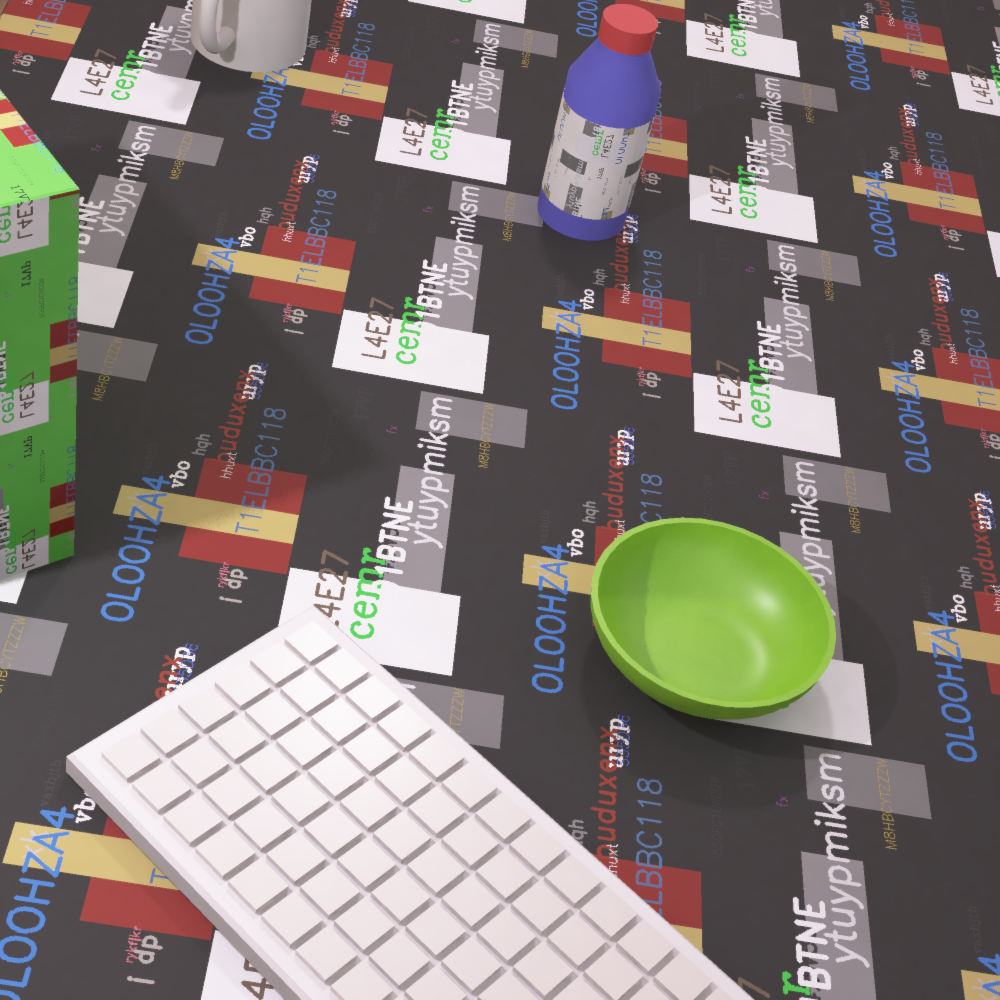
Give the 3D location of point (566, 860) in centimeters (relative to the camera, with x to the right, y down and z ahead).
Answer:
(2.6, 14.1, 69.9)

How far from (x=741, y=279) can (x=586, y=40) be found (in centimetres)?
25.3

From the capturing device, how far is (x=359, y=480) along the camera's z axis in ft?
2.799

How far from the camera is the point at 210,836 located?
68.2 centimetres

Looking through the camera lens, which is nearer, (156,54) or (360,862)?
(360,862)

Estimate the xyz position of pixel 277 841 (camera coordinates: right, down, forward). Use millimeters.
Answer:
(-85, 131, 686)

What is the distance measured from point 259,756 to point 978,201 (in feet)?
2.122

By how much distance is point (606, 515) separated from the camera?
866 millimetres

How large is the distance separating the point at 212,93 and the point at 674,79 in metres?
0.306

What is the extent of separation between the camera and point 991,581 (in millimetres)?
881

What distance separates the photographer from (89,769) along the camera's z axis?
27.32 inches

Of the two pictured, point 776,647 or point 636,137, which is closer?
point 776,647

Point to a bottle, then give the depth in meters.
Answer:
[602,128], 0.972 meters

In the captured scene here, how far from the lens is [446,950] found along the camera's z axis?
26.19 inches

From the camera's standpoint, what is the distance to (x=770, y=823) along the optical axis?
0.751 metres

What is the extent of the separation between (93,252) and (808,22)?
1.880 ft

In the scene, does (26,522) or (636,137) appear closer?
(26,522)

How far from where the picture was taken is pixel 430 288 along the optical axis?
3.173 ft
